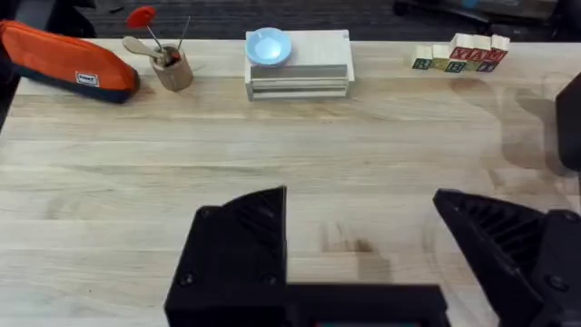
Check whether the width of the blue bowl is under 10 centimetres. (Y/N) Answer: Y
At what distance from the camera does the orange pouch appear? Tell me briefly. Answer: Roughly 55.0 centimetres.
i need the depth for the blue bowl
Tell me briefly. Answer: Estimated at 57.0 centimetres.
